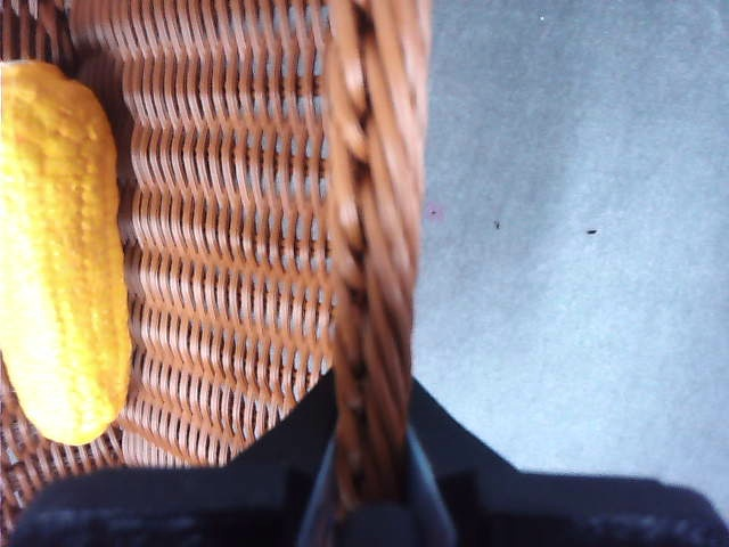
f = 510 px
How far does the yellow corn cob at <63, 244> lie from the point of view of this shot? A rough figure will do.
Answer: Roughly 7 inches
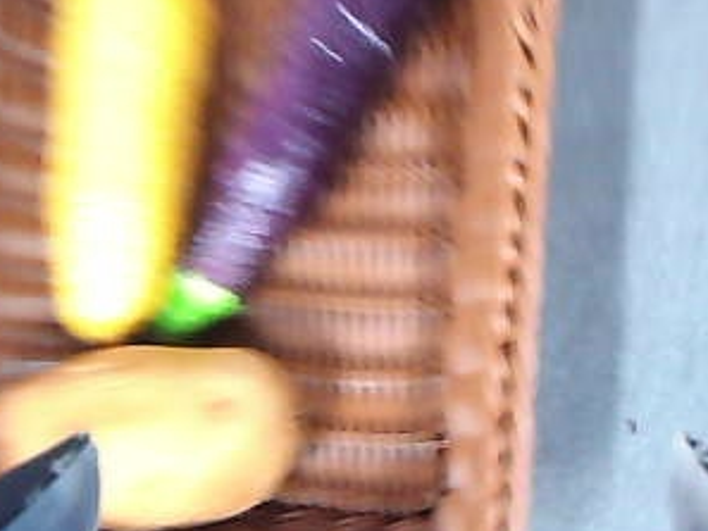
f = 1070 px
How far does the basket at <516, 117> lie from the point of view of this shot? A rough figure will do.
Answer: Roughly 12 inches
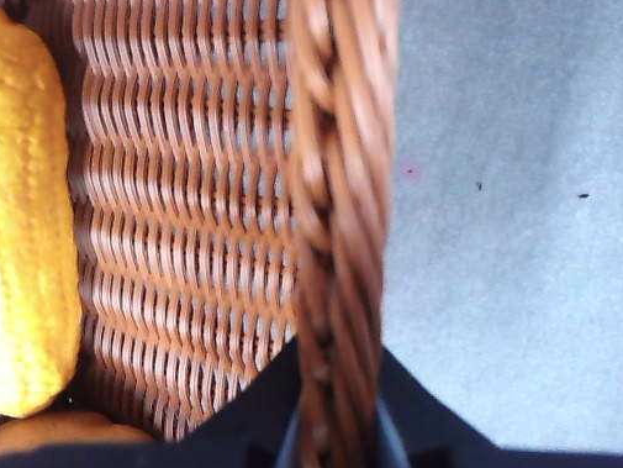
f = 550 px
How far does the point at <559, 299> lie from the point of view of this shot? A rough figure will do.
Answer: Roughly 12 inches
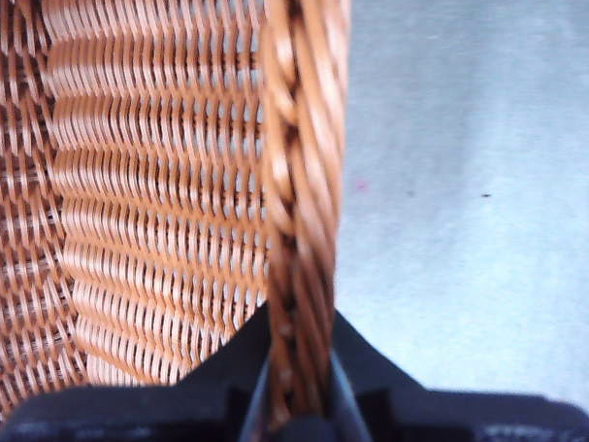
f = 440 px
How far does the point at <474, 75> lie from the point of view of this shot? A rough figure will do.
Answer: Roughly 12 inches
